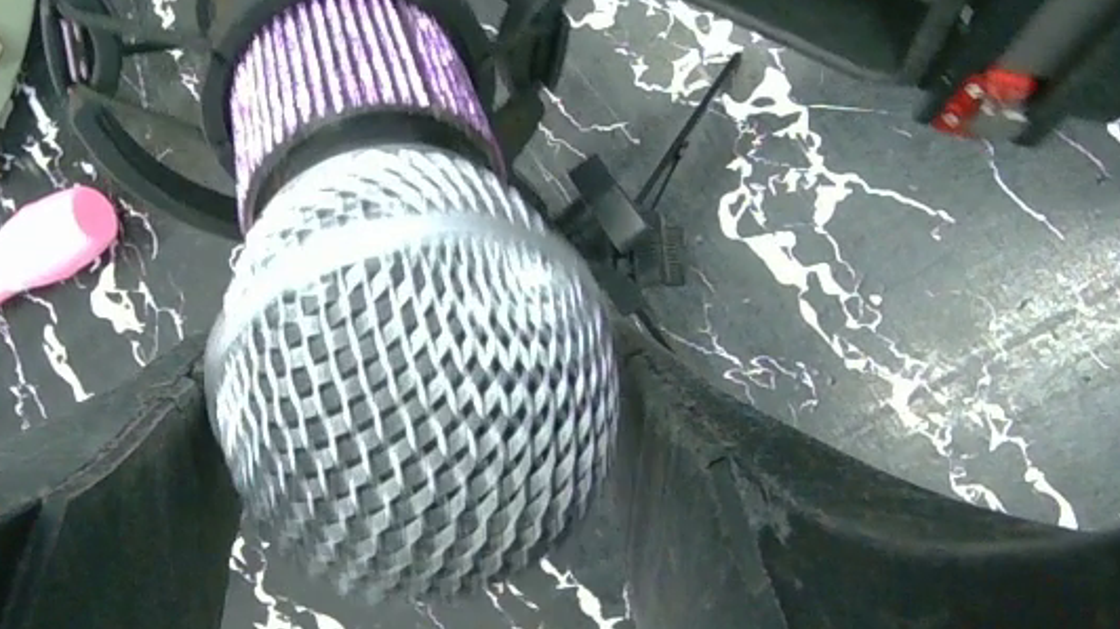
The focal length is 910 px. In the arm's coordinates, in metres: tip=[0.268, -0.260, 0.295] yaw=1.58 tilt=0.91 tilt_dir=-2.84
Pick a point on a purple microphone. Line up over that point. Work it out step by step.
Purple microphone: pixel (409, 341)
Where the gripper would land: (650, 251)
Error right in the image ≈ 0.018 m (measured parallel to the ground, though from here the point appears left of the landing spot)
Error up in the image ≈ 0.006 m (measured parallel to the ground, though from here the point appears below the landing spot)
Image right, in the arm's axes = (cos(yaw), sin(yaw)) = (cos(1.58), sin(1.58)) = (-0.009, 1.000)
Image up, in the arm's axes = (-sin(yaw), cos(yaw)) = (-1.000, -0.009)
Move = error right × image right + error up × image up = 0.018 × (-0.009, 1.000) + 0.006 × (-1.000, -0.009) = (-0.006, 0.018) m
Goal = tip + move = (0.268, -0.260) + (-0.006, 0.018) = (0.262, -0.242) m
Distance to move = √((-0.006)² + 0.018²) = 0.019 m
Already lined up (within 0.02 m)? 0.019 < 0.02, so yes
